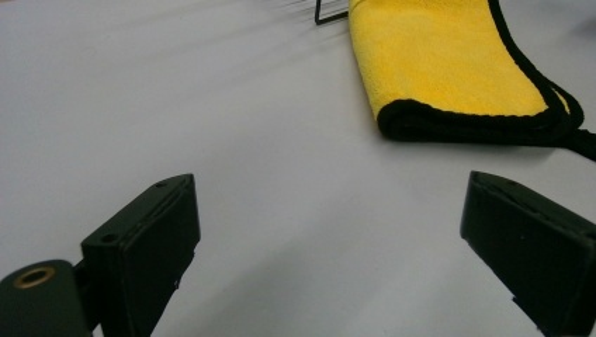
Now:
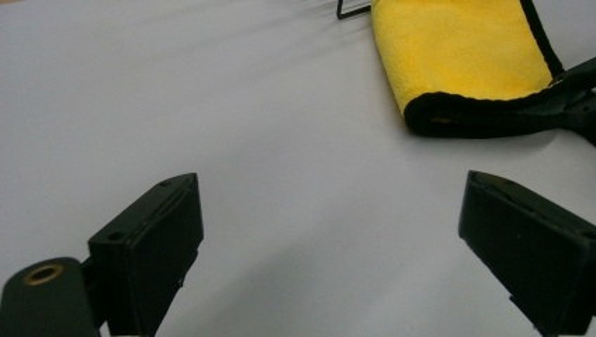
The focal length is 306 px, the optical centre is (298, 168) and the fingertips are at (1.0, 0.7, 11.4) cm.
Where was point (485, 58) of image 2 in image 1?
[457, 63]
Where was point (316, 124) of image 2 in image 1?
[294, 129]
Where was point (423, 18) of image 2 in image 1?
[398, 24]
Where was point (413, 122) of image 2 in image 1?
[387, 127]
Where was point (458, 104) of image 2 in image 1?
[429, 110]
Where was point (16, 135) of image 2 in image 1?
out of view
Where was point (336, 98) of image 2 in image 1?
[313, 104]
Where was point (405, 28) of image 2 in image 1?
[380, 34]
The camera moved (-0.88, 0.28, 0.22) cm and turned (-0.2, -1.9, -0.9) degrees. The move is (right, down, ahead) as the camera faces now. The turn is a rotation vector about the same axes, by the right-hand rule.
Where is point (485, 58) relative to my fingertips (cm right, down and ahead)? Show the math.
Same point in image 1: (457, 63)
Lens distortion: small
Without the rotation = (457, 63) rotated by (0.2, 1.9, 0.9) degrees = (472, 63)
Shift in x = 472 - 485 = -13 px
Pixels from centre = 472 - 298 = 174 px
Depth = (focal length · move right - pixels from centre · move ahead) / shift = (306 · (-0.88) - 174 · 0.22) / (-13) = (-269.28 - 38.28) / (-13) = -307.56 / (-13) = 23.7 cm
Right of the camera ≈ 14.7 cm
Down from the camera ≈ -8.6 cm
From the fingertips = (right, down, depth) - fingertips = (14.7, -8.6, 23.7) - (1.0, 0.7, 11.4) = (13.7, -9.3, 12.3) cm
If I closed now, would that point be between the fingertips? no
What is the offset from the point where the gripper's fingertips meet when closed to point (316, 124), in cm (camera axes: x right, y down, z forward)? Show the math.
Same point in image 1: (294, 129)
Lens distortion: small, but there's too little parallax to triangulate reliably
Depth by eye ≈ 20.6 cm
Right of the camera = (x - centre x) · depth / focal length = (316 - 298) · 20.6 / 306 = 1.2 cm
Down from the camera = (y - centre y) · depth / focal length = (124 - 168) · 20.6 / 306 = -3.0 cm
From the fingertips = (right, down, depth) - fingertips = (1.2, -3.0, 20.6) - (1.0, 0.7, 11.4) = (0.2, -3.7, 9.2) cm
If I closed now, would that point be between the fingertips? no
